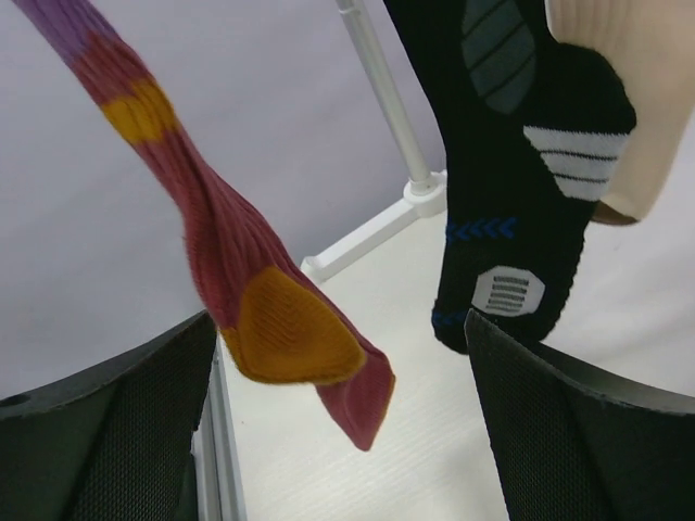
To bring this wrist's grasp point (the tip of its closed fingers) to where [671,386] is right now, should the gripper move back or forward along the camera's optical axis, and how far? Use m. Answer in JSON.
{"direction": "forward", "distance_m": 0.145}

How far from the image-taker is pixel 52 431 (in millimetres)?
65

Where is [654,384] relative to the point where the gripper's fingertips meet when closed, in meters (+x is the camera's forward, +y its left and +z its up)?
(0.151, -0.223, -0.067)

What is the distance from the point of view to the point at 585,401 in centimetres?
7.5

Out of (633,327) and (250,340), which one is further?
(633,327)

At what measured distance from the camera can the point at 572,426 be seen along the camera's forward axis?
0.259ft

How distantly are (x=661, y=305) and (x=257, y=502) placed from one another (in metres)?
0.379

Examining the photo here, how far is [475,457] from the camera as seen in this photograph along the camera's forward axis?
32.1 centimetres

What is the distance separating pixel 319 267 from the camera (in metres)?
0.536

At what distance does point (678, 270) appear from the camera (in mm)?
347

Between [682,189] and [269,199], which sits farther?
[269,199]

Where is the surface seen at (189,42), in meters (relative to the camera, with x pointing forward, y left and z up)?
(0.434, 0.161, 0.226)

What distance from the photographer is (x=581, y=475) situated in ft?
0.250

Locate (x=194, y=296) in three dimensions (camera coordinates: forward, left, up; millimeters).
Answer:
(607, 215, -50)

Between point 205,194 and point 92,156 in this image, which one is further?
point 92,156

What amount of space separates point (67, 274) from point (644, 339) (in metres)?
0.611

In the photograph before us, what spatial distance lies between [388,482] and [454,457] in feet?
0.187

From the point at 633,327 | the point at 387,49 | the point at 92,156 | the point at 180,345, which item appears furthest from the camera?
the point at 387,49

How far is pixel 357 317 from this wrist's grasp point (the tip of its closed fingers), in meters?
0.328

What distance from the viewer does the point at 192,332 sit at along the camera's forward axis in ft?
0.407

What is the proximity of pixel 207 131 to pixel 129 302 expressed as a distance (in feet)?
0.853

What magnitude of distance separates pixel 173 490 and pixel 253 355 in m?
0.041

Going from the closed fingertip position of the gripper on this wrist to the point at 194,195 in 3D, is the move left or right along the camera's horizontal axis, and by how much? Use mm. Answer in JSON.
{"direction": "left", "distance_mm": 30}

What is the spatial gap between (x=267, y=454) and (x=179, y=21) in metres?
0.437

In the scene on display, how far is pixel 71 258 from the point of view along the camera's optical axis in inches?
20.25

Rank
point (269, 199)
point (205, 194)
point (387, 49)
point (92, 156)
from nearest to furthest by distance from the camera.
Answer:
point (205, 194) < point (92, 156) < point (387, 49) < point (269, 199)

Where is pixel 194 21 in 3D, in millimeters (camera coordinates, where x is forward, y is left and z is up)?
(426, 153, 244)
